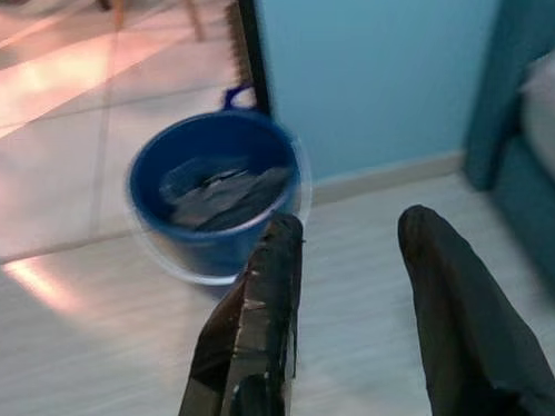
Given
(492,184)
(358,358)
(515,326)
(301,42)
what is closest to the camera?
(515,326)

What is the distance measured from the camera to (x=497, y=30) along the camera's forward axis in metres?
0.75

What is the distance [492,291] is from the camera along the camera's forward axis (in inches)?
2.79

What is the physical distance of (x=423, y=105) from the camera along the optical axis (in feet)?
2.78

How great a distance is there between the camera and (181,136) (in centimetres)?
84.4

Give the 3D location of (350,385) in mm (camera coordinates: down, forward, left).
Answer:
(311, 810, -130)

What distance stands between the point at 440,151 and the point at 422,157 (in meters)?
0.04

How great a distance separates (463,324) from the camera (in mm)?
68

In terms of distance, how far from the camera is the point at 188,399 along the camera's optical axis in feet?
0.21

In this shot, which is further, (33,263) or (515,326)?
(33,263)

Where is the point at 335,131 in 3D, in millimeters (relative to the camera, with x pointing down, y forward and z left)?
(-149, 885, -114)

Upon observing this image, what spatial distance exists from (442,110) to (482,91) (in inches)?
3.21

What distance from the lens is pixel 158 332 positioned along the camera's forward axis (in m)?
0.90

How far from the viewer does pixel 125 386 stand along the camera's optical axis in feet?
2.81

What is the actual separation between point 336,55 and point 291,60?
7.5 centimetres

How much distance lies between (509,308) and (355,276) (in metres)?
0.87

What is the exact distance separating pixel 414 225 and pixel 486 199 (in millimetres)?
985

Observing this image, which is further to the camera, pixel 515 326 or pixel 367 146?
pixel 367 146

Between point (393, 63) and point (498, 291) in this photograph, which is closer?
point (498, 291)

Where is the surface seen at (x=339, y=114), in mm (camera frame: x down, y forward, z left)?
(-177, 848, -118)

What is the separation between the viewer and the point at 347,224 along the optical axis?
1.00 metres

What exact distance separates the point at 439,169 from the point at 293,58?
0.45m

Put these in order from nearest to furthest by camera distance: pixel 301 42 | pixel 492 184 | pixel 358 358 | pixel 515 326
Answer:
pixel 515 326
pixel 301 42
pixel 358 358
pixel 492 184
